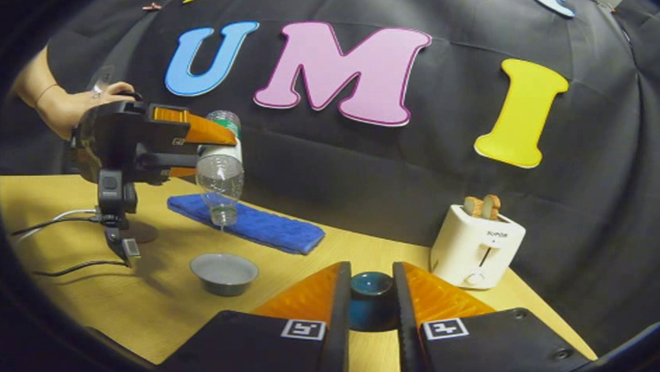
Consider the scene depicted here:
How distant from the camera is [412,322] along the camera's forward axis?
0.239 ft

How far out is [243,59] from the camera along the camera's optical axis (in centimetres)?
53.3

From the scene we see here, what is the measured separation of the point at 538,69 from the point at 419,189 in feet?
1.540

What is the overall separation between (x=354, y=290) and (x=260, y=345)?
0.245 feet

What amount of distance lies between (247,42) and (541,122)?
0.803m

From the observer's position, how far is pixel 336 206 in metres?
0.574

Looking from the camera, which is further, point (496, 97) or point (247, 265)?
point (496, 97)

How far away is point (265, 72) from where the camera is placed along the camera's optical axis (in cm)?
52.7

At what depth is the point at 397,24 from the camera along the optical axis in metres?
0.417

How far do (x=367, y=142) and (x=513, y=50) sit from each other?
1.524ft

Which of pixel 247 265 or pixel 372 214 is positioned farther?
pixel 372 214

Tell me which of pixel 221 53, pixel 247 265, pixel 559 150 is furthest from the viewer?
pixel 221 53

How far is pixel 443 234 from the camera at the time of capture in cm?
43.2

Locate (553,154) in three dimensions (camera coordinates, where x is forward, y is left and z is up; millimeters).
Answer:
(364, -522, 88)

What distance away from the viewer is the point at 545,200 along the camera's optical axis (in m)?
0.398

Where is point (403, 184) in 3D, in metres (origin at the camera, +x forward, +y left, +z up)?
(0.514, -0.161, 0.004)

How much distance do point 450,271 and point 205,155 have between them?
40.2 centimetres

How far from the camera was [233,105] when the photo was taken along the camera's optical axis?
1.889 feet

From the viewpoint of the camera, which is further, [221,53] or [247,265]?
[221,53]

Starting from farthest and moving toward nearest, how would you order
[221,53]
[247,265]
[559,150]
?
[221,53] → [559,150] → [247,265]

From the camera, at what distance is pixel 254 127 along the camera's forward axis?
0.576m

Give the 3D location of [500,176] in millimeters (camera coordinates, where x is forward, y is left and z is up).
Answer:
(436, -380, 25)

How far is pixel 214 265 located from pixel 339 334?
275 millimetres
